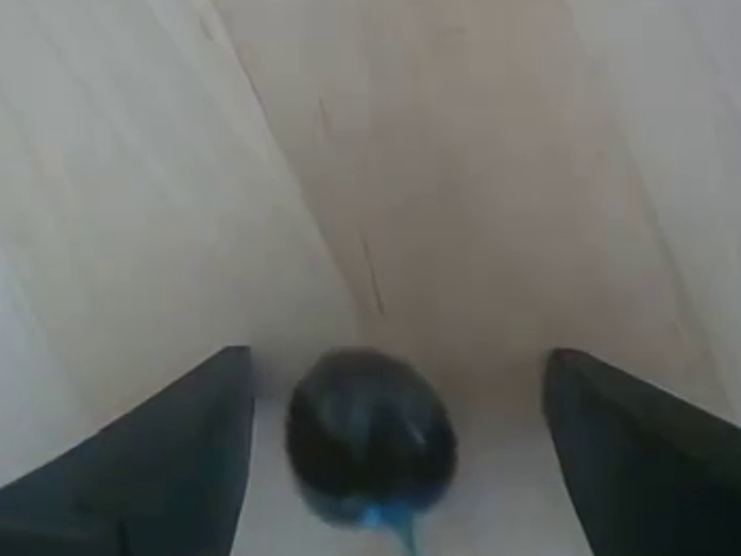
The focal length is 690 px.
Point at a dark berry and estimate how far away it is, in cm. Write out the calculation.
Position in the image: (370, 433)
Opposite edges: (336, 524), (456, 465)
Span in pixels = √((456 - 336)² + (524 - 465)²) = 134 px
True span ≈ 2.0 cm
Depth = focal length · true span / span in pixels = 690 · 2.0 / 134 = 10.3 cm
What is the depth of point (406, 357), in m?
0.11
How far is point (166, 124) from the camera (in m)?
0.11
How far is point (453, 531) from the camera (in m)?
0.11
